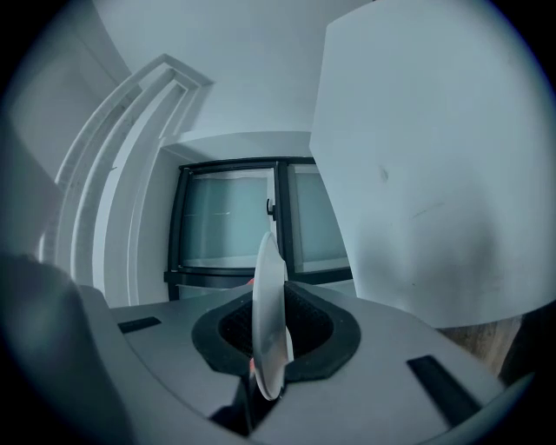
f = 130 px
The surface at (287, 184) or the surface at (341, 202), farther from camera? The surface at (287, 184)
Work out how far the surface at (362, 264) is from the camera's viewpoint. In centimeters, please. 28.6 centimetres
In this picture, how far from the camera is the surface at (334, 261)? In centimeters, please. 89.8 centimetres
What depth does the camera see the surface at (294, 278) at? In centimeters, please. 77.0 centimetres
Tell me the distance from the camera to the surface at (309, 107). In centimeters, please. 78.2 centimetres
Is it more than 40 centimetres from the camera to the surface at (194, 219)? Yes
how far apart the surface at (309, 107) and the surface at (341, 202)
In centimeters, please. 87.0 centimetres
